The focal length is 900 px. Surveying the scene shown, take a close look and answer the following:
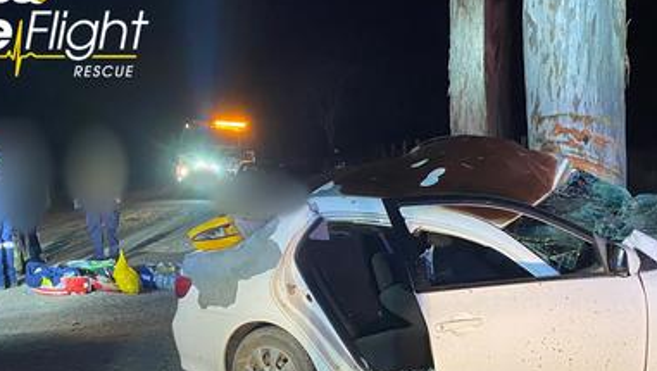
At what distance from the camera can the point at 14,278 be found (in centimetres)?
1149

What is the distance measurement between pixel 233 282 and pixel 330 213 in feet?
2.50

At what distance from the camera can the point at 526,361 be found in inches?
168

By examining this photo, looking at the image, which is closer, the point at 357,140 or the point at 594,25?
the point at 594,25

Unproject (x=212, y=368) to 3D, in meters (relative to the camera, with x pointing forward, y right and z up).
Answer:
(5.65, -0.71, -1.13)

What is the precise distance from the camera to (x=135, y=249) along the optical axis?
14311 millimetres

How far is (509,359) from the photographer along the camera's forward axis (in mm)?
4260

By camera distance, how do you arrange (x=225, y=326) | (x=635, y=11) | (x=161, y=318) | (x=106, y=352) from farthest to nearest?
(x=635, y=11) > (x=161, y=318) > (x=106, y=352) > (x=225, y=326)

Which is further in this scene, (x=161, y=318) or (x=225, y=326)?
(x=161, y=318)

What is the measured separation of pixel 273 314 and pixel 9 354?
346 centimetres

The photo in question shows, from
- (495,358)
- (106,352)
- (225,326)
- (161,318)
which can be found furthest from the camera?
(161,318)

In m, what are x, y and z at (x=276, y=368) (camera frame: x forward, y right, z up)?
(5.39, -0.31, -1.09)

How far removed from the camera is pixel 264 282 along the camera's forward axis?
5359 millimetres

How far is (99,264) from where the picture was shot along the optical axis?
11.1 metres

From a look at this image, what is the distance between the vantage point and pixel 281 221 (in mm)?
5517

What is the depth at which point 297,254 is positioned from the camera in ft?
17.5

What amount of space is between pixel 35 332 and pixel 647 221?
5.71 metres

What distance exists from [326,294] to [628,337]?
1.79 meters

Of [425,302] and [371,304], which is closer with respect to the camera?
[425,302]

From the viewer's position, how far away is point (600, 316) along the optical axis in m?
4.27

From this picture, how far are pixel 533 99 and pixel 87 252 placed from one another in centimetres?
830

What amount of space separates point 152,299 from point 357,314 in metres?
4.96

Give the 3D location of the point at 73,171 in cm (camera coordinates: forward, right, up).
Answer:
(3137, -863, 46)
